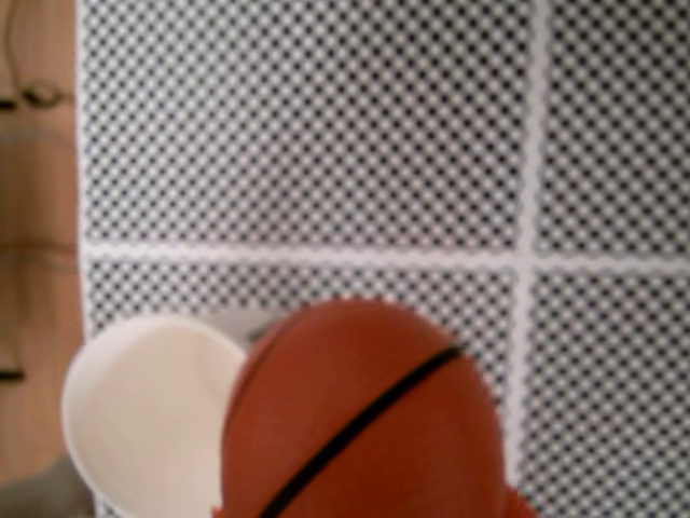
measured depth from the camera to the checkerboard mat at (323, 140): 23cm
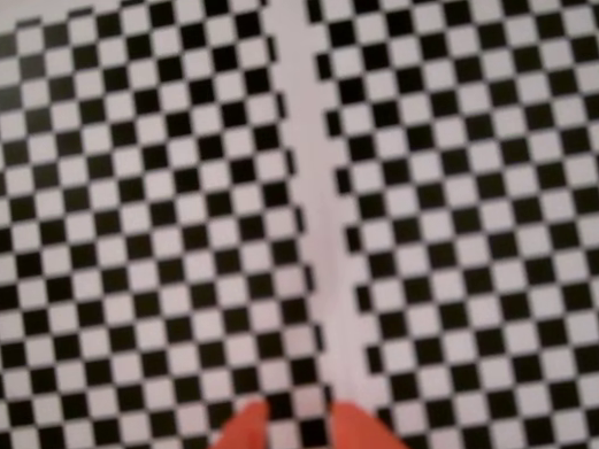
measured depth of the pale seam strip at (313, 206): 9cm
